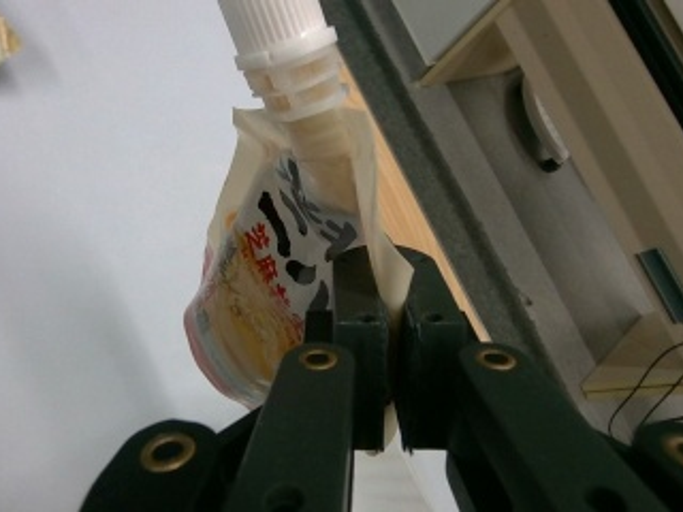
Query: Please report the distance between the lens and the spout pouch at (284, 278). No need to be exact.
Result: approx. 13 centimetres
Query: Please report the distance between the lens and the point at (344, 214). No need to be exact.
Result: approx. 10 centimetres
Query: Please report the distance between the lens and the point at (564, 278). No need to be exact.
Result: approx. 165 centimetres
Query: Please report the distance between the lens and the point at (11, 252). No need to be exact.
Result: approx. 29 centimetres
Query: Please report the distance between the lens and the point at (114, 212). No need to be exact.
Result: approx. 33 centimetres
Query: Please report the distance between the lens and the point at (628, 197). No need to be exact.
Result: approx. 124 centimetres
